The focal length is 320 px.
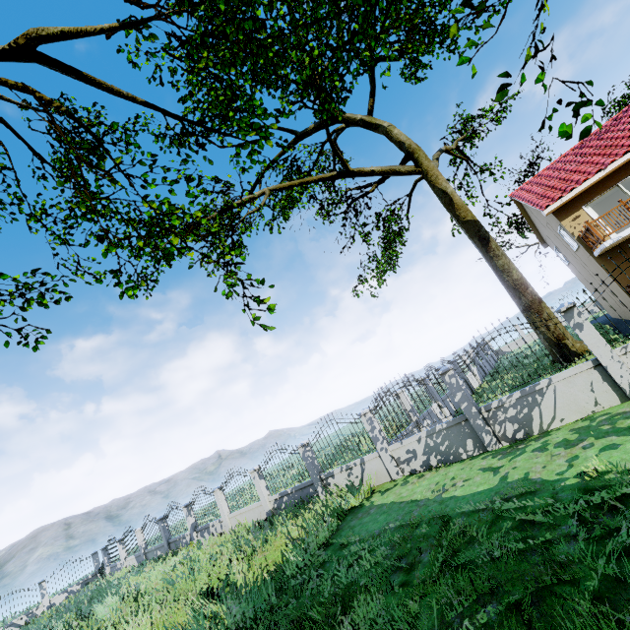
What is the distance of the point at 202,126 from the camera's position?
8.37 meters

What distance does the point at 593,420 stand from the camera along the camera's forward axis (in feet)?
21.9

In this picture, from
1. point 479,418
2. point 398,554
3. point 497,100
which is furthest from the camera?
point 479,418

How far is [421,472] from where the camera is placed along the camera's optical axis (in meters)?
9.52

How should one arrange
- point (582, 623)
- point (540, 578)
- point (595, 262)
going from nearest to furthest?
point (582, 623)
point (540, 578)
point (595, 262)

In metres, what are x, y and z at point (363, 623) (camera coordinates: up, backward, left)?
(-4.03, -4.11, -0.64)

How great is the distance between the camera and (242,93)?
1134 centimetres

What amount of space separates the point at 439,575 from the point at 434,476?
4.37 meters

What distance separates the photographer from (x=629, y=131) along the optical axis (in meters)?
15.1

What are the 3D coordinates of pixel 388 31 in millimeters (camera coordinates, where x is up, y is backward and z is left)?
(16468, -18266, -4252)

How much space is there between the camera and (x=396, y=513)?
730cm

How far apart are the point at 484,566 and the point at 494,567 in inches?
4.4

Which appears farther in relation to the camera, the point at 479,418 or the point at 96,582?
the point at 96,582

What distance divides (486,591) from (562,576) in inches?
32.8

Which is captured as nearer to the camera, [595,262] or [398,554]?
[398,554]

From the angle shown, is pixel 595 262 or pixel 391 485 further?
pixel 595 262

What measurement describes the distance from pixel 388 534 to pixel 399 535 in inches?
22.0

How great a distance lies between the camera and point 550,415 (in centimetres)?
775

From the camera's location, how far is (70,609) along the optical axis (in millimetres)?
16359

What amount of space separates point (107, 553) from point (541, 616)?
101 feet

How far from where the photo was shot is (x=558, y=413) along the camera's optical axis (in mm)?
7656

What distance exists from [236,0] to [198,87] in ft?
42.8

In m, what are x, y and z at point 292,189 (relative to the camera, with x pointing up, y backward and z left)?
(8.97, -22.52, 1.58)
